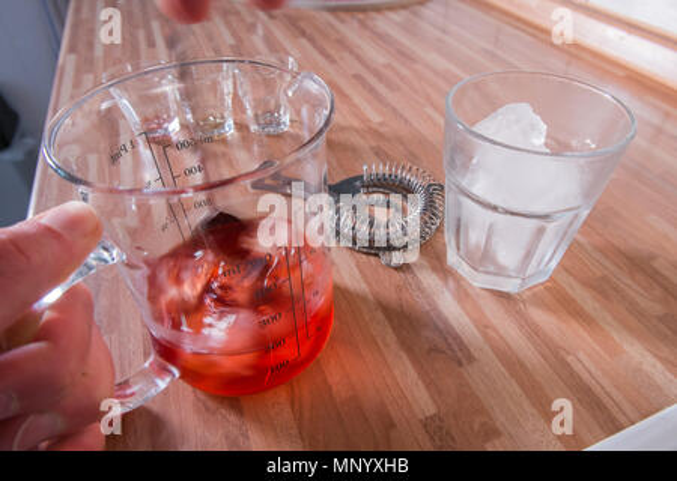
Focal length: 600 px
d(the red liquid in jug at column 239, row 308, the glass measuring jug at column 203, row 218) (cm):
4.9
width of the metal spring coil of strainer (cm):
6.1
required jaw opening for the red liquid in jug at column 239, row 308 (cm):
7.8
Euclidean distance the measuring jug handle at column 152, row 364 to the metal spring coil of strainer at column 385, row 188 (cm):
17.7
